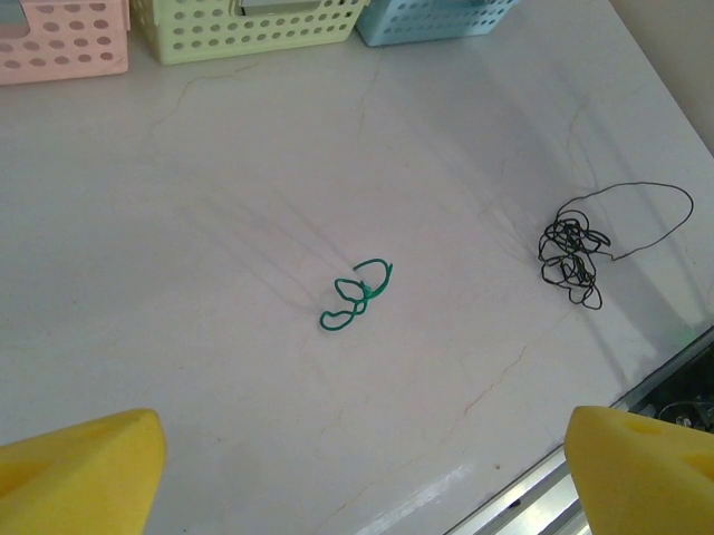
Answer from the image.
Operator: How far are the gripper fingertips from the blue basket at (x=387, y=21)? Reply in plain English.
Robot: 435 mm in a straight line.
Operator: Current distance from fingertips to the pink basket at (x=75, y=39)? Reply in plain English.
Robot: It measures 338 mm.
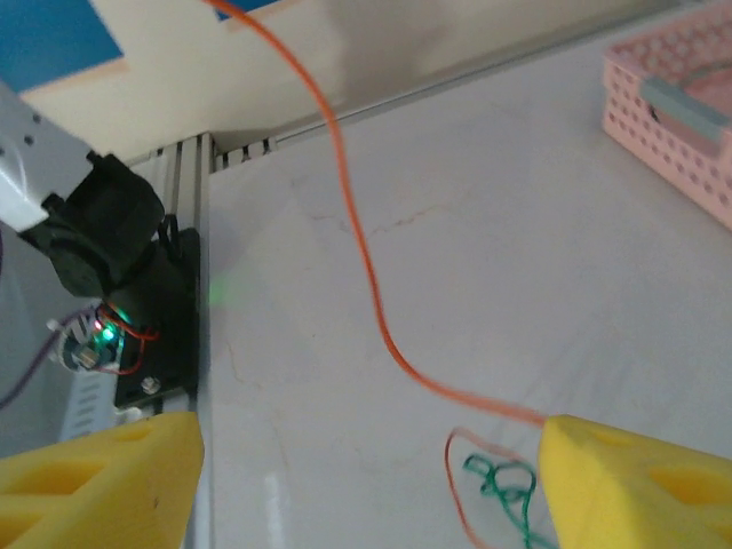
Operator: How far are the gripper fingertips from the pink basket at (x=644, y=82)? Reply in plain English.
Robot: 378 mm in a straight line.
